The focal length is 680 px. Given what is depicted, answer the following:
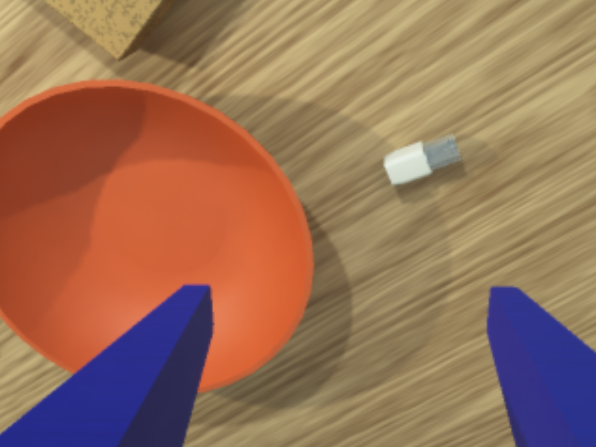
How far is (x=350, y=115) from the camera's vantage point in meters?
0.322

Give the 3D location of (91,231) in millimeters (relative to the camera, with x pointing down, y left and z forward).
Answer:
(4, 108, 364)

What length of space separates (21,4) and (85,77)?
42 millimetres

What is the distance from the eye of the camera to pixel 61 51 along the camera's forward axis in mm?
327

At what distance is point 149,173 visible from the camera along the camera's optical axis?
0.345m

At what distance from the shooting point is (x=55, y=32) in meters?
0.323

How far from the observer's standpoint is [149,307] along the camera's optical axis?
0.375 metres

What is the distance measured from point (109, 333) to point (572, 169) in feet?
0.826

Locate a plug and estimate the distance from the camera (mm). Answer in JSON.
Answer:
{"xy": [420, 158], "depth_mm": 311}

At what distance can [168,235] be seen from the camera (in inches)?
14.16

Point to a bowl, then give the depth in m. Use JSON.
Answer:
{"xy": [134, 224], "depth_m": 0.359}

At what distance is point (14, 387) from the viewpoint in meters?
0.426

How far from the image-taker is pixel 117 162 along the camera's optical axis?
1.130 feet

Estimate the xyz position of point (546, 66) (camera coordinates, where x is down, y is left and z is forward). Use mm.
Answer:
(-71, -113, 299)
